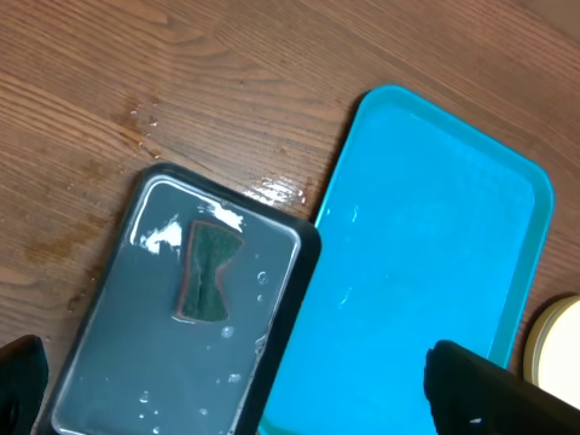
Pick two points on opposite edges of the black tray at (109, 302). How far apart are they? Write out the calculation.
True size ≈ 19.2 cm
Edges: (96, 294), (277, 367)
Size in pixels = √((277 − 96)² + (367 − 294)²) = 195 px
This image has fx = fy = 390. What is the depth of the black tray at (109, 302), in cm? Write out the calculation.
Depth = focal length × true size / size in pixels = 390 × 19.2 / 195 = 38.4 cm
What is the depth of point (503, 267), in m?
0.492
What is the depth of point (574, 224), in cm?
53.0
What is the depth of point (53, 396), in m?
0.351
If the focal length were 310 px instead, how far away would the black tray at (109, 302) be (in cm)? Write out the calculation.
Depth = focal length × true size / size in pixels = 310 × 19.2 / 195 = 30.5 cm
